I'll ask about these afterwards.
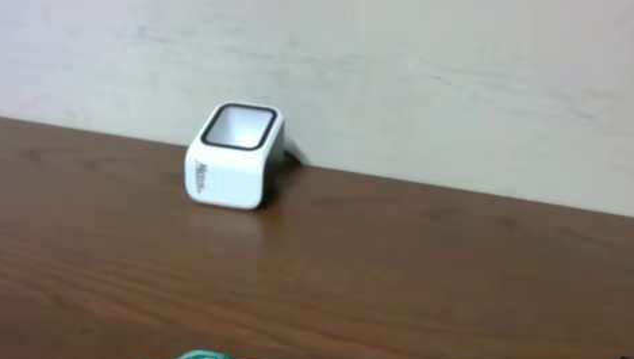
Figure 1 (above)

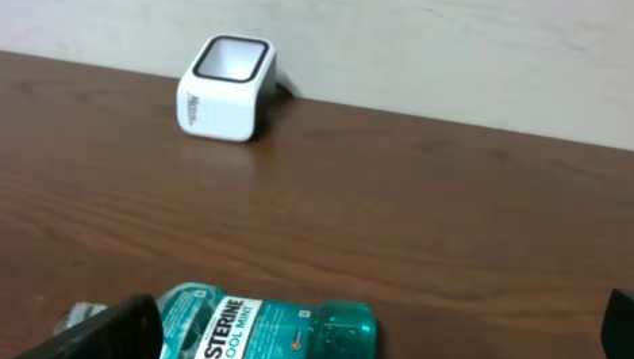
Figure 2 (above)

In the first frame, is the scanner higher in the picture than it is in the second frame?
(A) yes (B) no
(B)
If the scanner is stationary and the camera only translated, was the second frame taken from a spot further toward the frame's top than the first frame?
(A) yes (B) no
(B)
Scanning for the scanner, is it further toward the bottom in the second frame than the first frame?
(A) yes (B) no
(B)
